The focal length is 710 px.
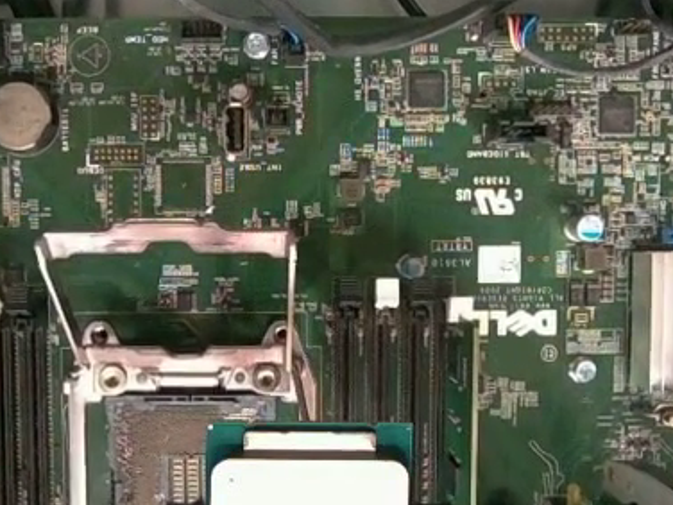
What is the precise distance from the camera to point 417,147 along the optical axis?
22.2 cm

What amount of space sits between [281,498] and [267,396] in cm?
7.1

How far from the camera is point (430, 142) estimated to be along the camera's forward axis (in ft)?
0.730

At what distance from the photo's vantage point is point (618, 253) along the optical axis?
0.229 m

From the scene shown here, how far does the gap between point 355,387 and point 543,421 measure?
0.061 meters

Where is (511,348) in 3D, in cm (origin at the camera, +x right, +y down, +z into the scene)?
(5.4, 3.0, 22.7)

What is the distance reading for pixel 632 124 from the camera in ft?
0.747

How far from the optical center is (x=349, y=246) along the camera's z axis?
0.221m

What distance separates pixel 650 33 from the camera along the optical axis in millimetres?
227

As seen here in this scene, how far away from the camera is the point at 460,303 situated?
8.04 inches

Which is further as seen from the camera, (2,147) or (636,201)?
(636,201)

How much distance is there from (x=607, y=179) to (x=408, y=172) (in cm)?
6.2

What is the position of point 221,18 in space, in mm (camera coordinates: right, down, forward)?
(-28, -57, 173)

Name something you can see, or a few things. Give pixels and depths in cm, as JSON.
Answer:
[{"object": "socket", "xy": [147, 457], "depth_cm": 21.3}]

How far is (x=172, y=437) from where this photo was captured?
21.3 cm

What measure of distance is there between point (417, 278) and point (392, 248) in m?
0.012
